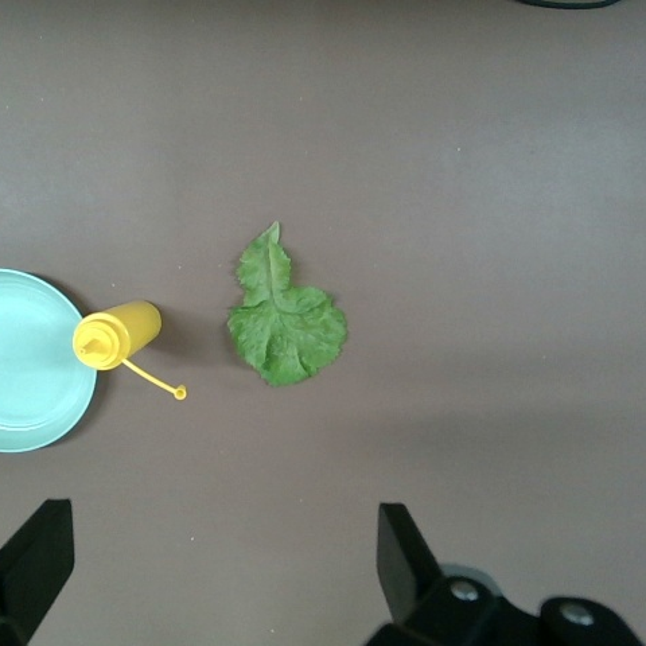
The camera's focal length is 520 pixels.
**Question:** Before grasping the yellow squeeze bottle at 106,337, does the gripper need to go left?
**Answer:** Yes.

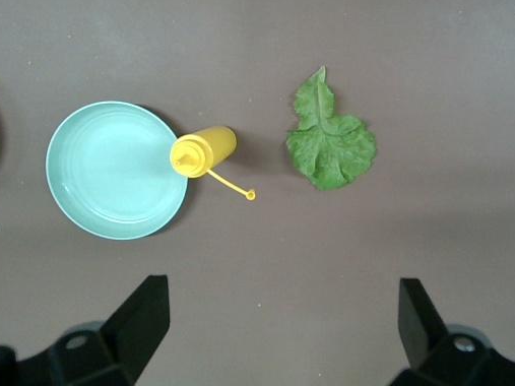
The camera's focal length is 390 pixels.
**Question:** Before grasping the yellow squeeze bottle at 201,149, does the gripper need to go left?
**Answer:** Yes.

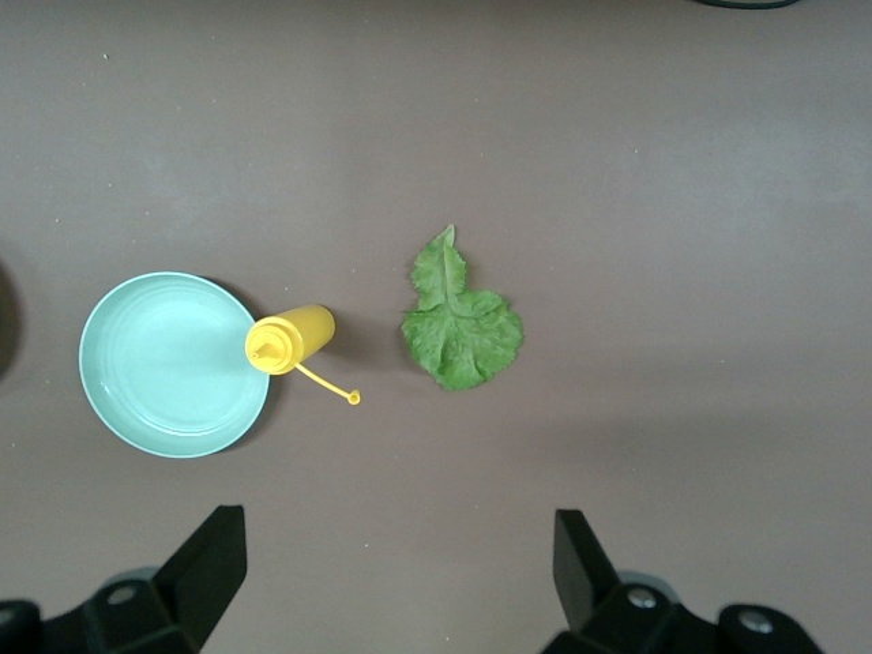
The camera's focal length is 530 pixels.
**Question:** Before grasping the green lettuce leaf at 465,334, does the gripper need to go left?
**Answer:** No.

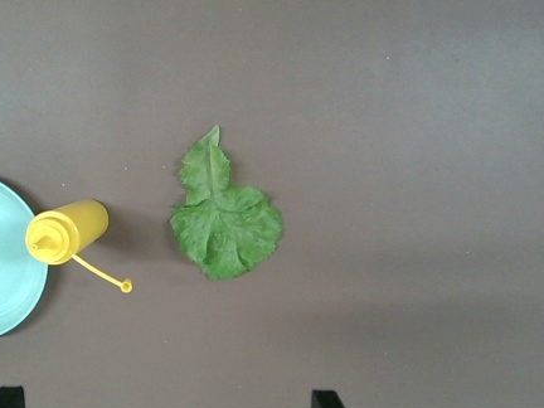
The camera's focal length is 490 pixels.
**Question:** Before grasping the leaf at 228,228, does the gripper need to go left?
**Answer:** No.

